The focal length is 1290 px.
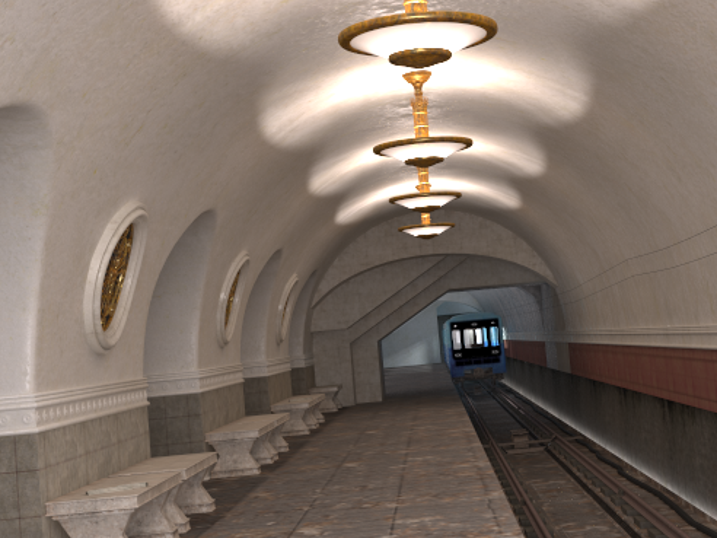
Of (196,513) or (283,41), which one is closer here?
(283,41)

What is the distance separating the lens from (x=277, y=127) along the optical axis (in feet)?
42.7

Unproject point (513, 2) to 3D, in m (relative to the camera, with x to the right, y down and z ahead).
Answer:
(1.21, -2.09, 10.02)

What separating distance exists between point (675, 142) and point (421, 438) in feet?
24.3

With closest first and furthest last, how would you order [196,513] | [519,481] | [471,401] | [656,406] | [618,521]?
[196,513] → [618,521] → [656,406] → [519,481] → [471,401]

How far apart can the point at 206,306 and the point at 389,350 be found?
1971 inches

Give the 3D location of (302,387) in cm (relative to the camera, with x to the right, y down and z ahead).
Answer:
(-112, 241, 2671)

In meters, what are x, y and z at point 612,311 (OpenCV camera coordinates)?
(4.05, 0.68, 20.36)

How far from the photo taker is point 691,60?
932cm

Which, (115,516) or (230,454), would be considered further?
(230,454)

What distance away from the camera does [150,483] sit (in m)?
9.48

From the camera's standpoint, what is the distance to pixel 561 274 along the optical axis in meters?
25.5

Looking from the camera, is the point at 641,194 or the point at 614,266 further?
the point at 614,266

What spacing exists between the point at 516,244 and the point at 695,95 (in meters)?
17.3

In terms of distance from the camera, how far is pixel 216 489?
13.6 metres

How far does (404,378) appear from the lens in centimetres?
4497

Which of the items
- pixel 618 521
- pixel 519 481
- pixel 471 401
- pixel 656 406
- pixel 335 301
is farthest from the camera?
pixel 471 401

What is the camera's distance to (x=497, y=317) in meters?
50.0

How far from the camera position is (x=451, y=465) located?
1361 cm

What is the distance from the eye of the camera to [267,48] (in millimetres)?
10214

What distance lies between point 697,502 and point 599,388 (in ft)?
27.8

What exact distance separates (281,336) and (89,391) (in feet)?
40.6

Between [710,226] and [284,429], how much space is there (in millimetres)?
10168
